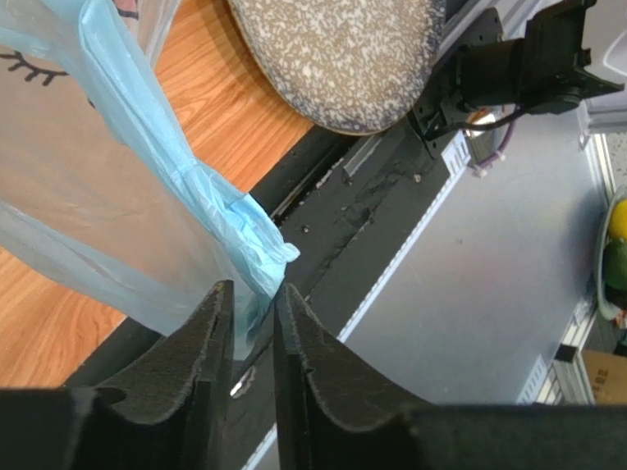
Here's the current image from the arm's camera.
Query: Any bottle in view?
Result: nope
Query: Give the pixel coordinates of the speckled round plate.
Result: (327,25)
